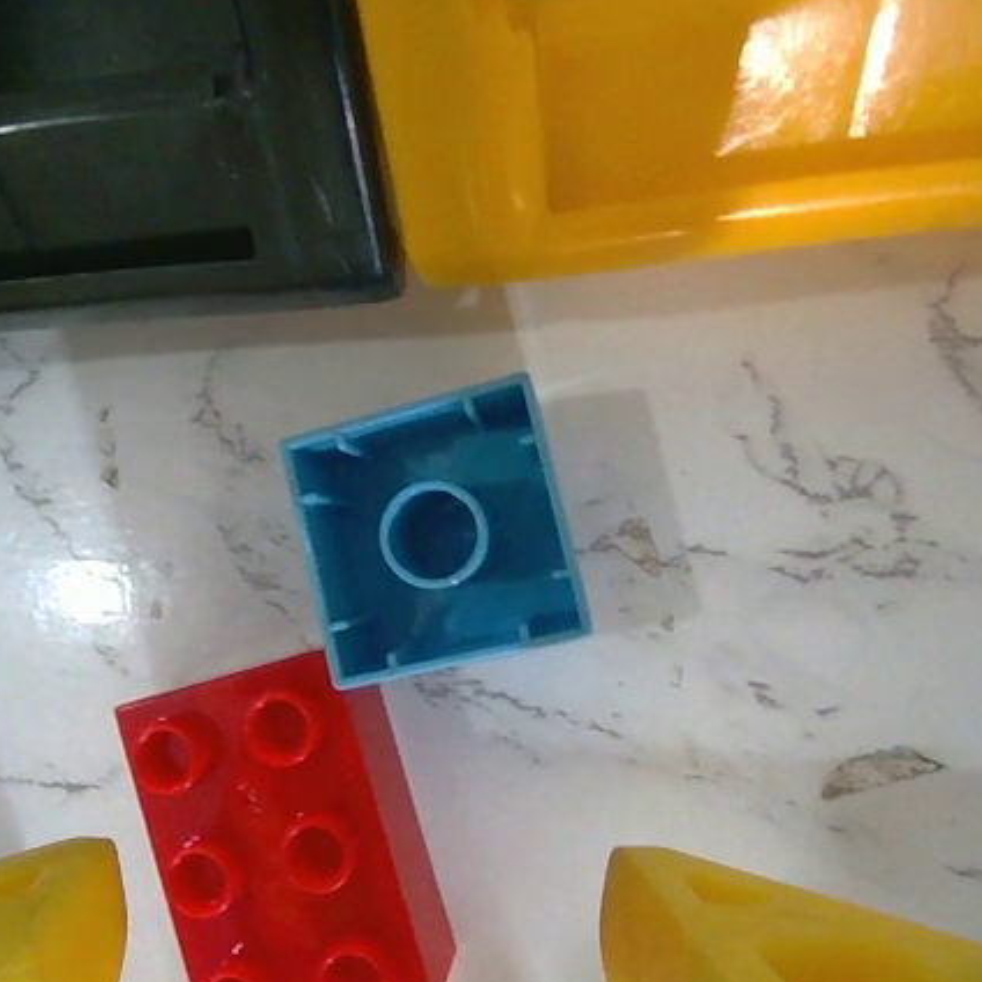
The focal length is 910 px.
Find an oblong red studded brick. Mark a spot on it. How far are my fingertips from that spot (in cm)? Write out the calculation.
Where the fingertips would meet: at (364, 892), depth ≈ 9.3 cm
Oblong red studded brick: at (288, 834), depth ≈ 11.4 cm
Ahead = object depth - fingertip depth = 11.4 - 9.3 = 2.1 cm
Right of the fingertips ≈ -0.9 cm
Down from the fingertips ≈ 0.1 cm
Straight-line distance = √(ahead² + right² + down²) = √(2.1² + (-0.9)² + 0.1²) = 2.3 cm
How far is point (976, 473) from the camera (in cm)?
11.5
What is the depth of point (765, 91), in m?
0.084
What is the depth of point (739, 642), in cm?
12.2
